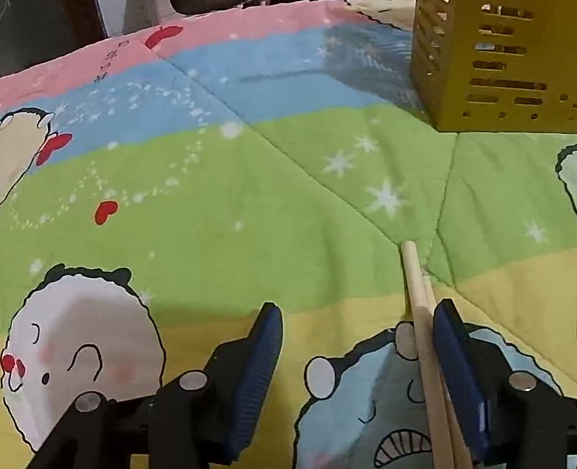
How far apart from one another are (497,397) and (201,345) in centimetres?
10.1

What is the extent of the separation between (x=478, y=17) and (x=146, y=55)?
0.273 meters

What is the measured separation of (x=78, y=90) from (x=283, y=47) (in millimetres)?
186

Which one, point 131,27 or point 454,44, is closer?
point 454,44

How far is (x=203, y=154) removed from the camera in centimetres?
19.2

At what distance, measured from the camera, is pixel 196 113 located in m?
0.216

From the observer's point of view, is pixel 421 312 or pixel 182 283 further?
pixel 182 283

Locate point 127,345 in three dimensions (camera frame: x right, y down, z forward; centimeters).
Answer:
(-6.5, 4.4, 13.3)

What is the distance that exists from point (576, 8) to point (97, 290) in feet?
0.883

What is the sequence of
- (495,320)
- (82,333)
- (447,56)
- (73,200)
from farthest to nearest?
(73,200), (447,56), (82,333), (495,320)

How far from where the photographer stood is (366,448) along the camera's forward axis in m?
0.101

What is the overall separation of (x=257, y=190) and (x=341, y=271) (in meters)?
0.058

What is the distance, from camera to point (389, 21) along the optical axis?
26.7 centimetres

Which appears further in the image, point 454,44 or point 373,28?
point 373,28

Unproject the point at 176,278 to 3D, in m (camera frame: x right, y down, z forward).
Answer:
(-0.047, 0.018, 0.149)

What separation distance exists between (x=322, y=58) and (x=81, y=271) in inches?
8.03

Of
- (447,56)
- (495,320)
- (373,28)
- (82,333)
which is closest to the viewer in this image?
(495,320)

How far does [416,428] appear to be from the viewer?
101 millimetres

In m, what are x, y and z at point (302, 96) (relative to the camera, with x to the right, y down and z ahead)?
(0.007, -0.083, 0.214)

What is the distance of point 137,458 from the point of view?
0.105 m

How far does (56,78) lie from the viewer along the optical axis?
307 mm

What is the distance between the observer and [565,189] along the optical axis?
0.145 meters

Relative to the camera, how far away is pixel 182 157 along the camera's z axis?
0.634 ft
